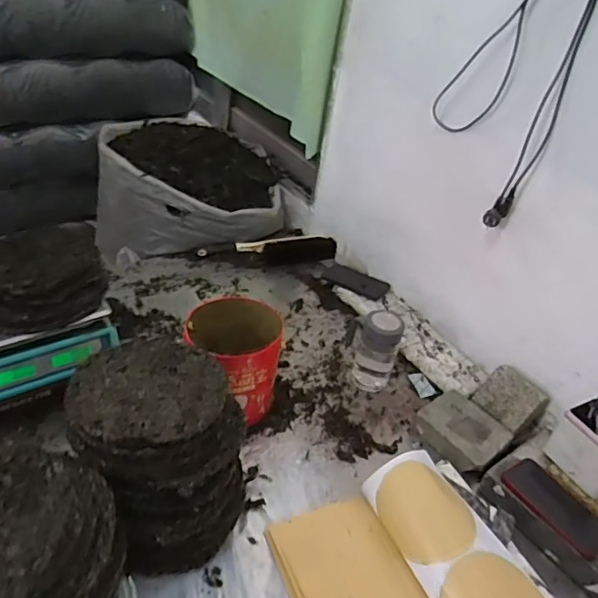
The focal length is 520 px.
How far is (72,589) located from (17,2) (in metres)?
1.720

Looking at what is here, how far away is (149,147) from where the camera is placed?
151.0 cm

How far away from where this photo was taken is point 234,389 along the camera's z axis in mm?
879

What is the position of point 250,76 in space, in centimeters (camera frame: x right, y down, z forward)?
(-16.0, -74.1, 173.9)

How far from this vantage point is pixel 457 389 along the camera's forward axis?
1095 millimetres

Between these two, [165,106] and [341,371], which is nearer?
[341,371]

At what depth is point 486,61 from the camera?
0.933m

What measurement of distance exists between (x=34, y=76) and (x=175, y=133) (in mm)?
592

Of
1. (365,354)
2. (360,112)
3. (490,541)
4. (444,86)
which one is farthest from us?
(360,112)

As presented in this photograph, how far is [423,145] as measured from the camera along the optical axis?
113.8 cm

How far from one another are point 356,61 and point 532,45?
1.566ft

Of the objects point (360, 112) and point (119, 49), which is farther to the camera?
point (119, 49)

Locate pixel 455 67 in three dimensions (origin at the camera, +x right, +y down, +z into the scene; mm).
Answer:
(300, -443, 1001)

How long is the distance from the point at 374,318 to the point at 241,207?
0.573m

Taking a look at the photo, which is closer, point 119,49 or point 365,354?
point 365,354

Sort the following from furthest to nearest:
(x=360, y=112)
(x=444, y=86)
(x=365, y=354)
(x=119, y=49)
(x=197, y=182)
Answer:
1. (x=119, y=49)
2. (x=197, y=182)
3. (x=360, y=112)
4. (x=365, y=354)
5. (x=444, y=86)

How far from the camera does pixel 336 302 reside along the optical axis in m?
1.311

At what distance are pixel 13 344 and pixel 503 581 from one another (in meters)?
0.826

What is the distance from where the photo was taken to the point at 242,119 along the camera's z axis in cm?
186.7

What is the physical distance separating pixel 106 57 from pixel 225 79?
411 mm

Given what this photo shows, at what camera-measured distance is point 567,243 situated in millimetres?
961

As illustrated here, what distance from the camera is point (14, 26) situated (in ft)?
5.252

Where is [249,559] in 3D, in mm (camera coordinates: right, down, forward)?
(-74, 383, 762)
